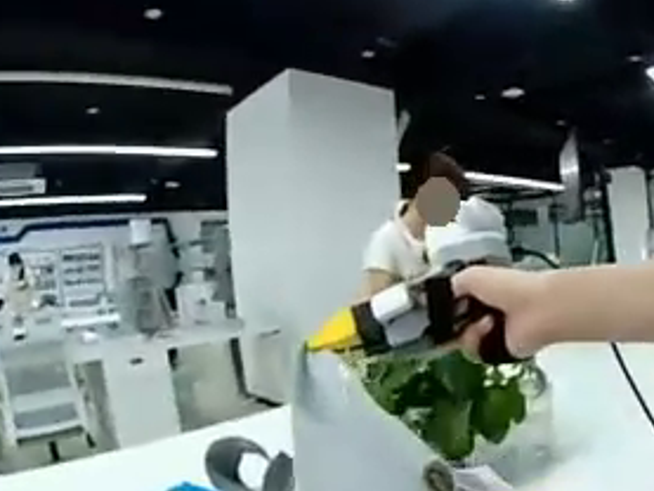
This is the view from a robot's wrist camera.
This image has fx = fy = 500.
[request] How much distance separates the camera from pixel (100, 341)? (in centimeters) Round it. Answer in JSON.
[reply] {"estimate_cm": 287}
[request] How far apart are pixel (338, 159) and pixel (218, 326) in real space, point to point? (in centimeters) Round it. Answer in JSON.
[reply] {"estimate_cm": 154}
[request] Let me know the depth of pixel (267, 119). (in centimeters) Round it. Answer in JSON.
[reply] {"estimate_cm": 390}
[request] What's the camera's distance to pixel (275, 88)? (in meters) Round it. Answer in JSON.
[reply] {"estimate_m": 3.83}
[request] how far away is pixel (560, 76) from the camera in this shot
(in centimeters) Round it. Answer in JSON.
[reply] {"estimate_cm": 385}
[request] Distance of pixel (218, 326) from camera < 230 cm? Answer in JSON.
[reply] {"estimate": false}
